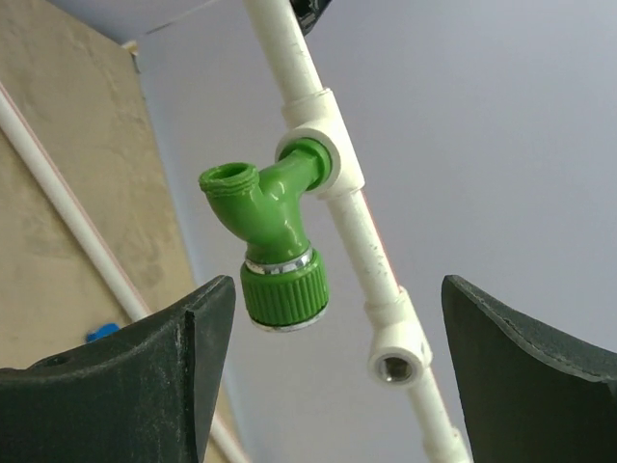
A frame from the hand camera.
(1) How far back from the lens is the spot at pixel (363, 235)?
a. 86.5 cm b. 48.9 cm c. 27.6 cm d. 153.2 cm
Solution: c. 27.6 cm
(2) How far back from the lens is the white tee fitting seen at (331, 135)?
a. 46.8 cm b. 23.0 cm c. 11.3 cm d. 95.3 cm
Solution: b. 23.0 cm
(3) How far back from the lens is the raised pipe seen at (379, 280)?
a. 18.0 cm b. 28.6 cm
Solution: b. 28.6 cm
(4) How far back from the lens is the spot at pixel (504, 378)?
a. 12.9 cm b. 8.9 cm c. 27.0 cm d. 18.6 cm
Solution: b. 8.9 cm
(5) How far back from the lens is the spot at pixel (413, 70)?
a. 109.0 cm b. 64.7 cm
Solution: b. 64.7 cm
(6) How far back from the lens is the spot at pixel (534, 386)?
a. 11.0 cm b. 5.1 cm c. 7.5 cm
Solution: c. 7.5 cm
